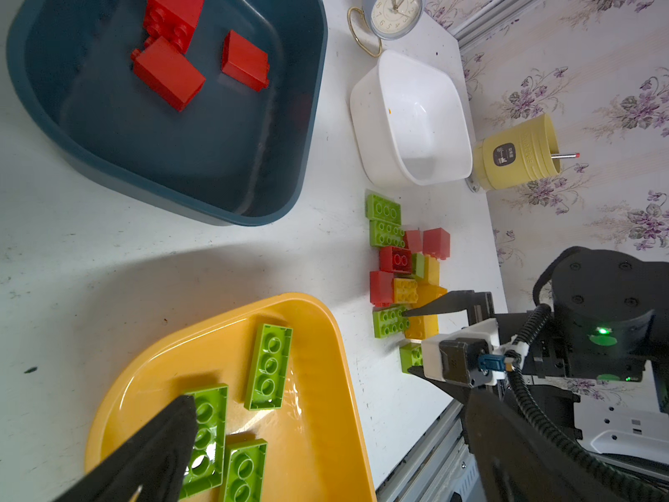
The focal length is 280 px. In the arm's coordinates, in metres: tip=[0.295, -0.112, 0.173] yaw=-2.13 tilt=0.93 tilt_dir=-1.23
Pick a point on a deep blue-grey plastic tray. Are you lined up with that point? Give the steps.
Deep blue-grey plastic tray: pixel (213, 162)
Spot straight below the gripper: (194, 357)
Error right in the picture ~ 0.000 m
Error up in the picture ~ 0.150 m
Picture right, in the arm's axes = (cos(yaw), sin(yaw)) = (cos(-2.13), sin(-2.13)) = (-0.531, -0.848)
Picture up, in the arm's axes = (-sin(yaw), cos(yaw)) = (0.848, -0.531)
Move = error right * picture right + error up * picture up = 0.000 * (-0.531, -0.848) + 0.150 * (0.848, -0.531) = (0.127, -0.080) m
Target = tip + move = (0.295, -0.112) + (0.127, -0.080) = (0.422, -0.192) m
Distance to move = sqrt(0.127**2 + (-0.080)**2) = 0.150 m
Lined up (within 0.02 m)? 0.150 >= 0.02, so no
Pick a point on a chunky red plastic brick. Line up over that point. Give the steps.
Chunky red plastic brick: pixel (172, 18)
Spot straight below the gripper: (194, 357)
Error right in the picture ~ -0.046 m
Error up in the picture ~ 0.232 m
Picture right, in the arm's axes = (cos(yaw), sin(yaw)) = (cos(-2.13), sin(-2.13)) = (-0.531, -0.848)
Picture up, in the arm's axes = (-sin(yaw), cos(yaw)) = (0.848, -0.531)
Move = error right * picture right + error up * picture up = -0.046 * (-0.531, -0.848) + 0.232 * (0.848, -0.531) = (0.221, -0.084) m
Target = tip + move = (0.295, -0.112) + (0.221, -0.084) = (0.516, -0.196) m
Distance to move = sqrt(0.221**2 + (-0.084)**2) = 0.236 m
Already lined up (within 0.02 m)? 0.236 >= 0.02, so no
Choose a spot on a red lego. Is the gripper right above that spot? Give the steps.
Red lego: pixel (244, 61)
Spot straight below the gripper: (194, 357)
Error right in the picture ~ 0.015 m
Error up in the picture ~ 0.244 m
Picture right, in the arm's axes = (cos(yaw), sin(yaw)) = (cos(-2.13), sin(-2.13)) = (-0.531, -0.848)
Picture up, in the arm's axes = (-sin(yaw), cos(yaw)) = (0.848, -0.531)
Move = error right * picture right + error up * picture up = 0.015 * (-0.531, -0.848) + 0.244 * (0.848, -0.531) = (0.199, -0.142) m
Target = tip + move = (0.295, -0.112) + (0.199, -0.142) = (0.494, -0.254) m
Distance to move = sqrt(0.199**2 + (-0.142)**2) = 0.244 m
Lined up (within 0.02 m)? 0.244 >= 0.02, so no
